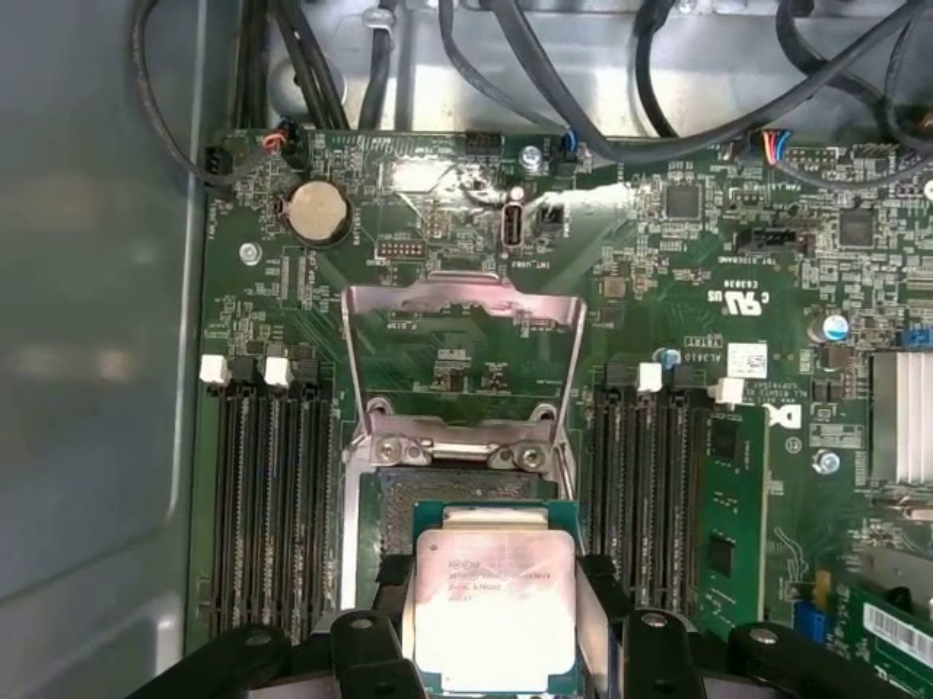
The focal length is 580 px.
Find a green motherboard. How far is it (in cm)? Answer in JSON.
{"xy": [731, 481], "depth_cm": 16.8}
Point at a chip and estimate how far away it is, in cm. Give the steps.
Pixel: (856, 222)
Edge pixels: (856, 208), (856, 246)
Size in the image = 246 - 208 = 38 px
Actual size ≈ 1.3 cm
Depth = focal length · actual size / size in the image = 580 · 1.3 / 38 = 19.8 cm
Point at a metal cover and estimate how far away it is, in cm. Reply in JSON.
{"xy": [493, 590], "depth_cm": 15.5}
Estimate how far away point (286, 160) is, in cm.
19.0
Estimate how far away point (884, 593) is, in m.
0.156
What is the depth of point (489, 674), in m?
0.153
